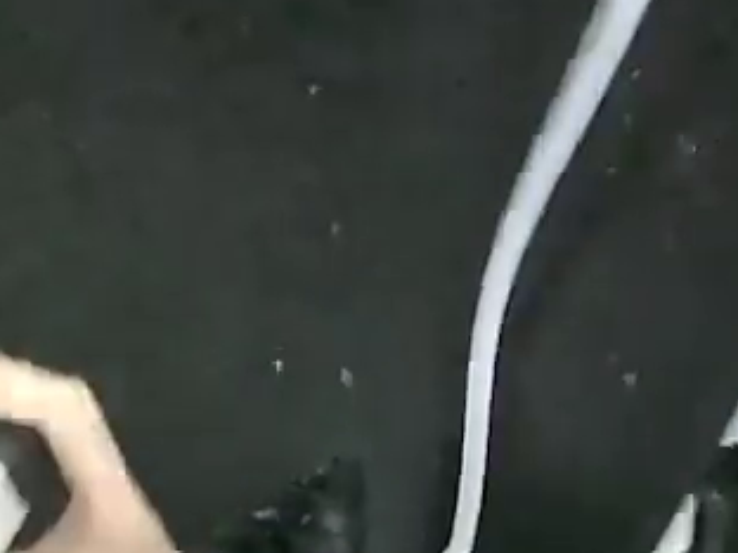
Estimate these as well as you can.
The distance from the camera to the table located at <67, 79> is 14.1cm.
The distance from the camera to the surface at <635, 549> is 16.5cm.
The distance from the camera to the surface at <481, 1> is 13.6cm.
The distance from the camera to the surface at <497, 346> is 15.3cm.
